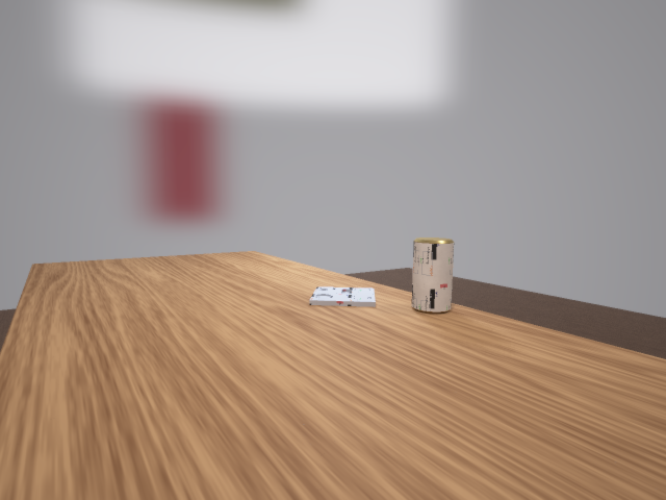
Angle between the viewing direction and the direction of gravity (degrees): 83 degrees
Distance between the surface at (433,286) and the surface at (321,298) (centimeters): 20 centimeters
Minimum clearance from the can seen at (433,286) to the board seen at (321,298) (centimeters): 6 centimeters
